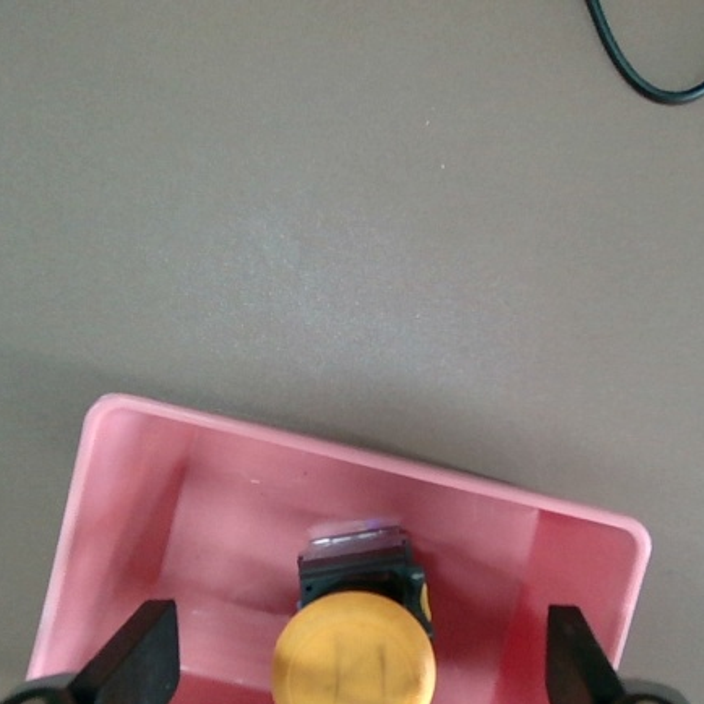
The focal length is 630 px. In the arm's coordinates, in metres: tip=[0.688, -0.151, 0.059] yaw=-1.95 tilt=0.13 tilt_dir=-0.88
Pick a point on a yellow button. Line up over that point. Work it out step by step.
Yellow button: pixel (352, 669)
Where the gripper would land: (368, 620)
Error right in the image ~ -0.004 m
Error up in the image ~ -0.005 m
Image right, in the arm's axes = (cos(yaw), sin(yaw)) = (cos(-1.95), sin(-1.95)) = (-0.370, -0.929)
Image up, in the arm's axes = (-sin(yaw), cos(yaw)) = (0.929, -0.370)
Move = error right * image right + error up * image up = -0.004 * (-0.370, -0.929) + (-0.005) * (0.929, -0.370) = (-0.003, 0.006) m
Target = tip + move = (0.688, -0.151) + (-0.003, 0.006) = (0.685, -0.145) m
Distance to move = sqrt((-0.003)**2 + 0.006**2) = 0.007 m
Lined up before moving (within 0.02 m)? 0.007 < 0.02, so yes
